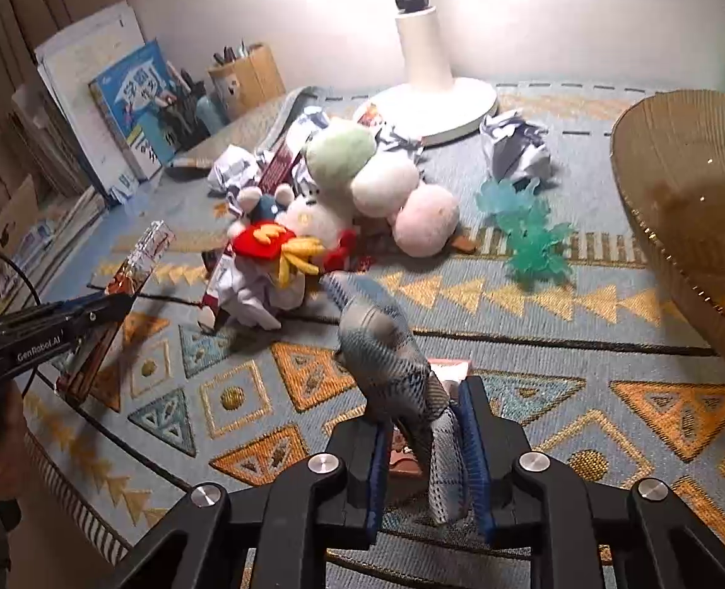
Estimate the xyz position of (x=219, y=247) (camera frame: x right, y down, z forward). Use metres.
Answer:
(-0.127, -0.040, 0.327)

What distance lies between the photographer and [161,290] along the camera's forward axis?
12.41 inches

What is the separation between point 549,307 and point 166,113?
63.5 centimetres

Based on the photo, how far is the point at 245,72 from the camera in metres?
0.434

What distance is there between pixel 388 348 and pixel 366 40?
45.7cm

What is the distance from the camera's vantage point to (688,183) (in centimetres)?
19.6

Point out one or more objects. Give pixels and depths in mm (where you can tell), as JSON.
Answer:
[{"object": "brown glass bowl", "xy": [683, 195]}, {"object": "blue plaid fabric bow", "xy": [387, 353], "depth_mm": 92}, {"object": "small pink box", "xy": [450, 372]}]

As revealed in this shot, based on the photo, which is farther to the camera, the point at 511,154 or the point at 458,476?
the point at 511,154

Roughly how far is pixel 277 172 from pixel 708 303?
0.276 meters

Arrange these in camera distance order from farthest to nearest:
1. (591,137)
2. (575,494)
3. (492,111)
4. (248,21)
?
1. (248,21)
2. (492,111)
3. (591,137)
4. (575,494)

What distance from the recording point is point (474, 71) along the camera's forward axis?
420mm

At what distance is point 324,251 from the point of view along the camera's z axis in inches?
8.95

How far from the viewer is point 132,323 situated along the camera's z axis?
0.990ft

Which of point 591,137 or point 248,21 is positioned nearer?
point 591,137

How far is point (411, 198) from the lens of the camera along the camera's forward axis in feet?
0.778

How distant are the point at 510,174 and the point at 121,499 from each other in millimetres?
354

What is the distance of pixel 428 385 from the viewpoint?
101mm

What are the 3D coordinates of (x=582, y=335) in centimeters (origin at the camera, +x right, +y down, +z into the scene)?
(11.3, 2.2, 17.9)
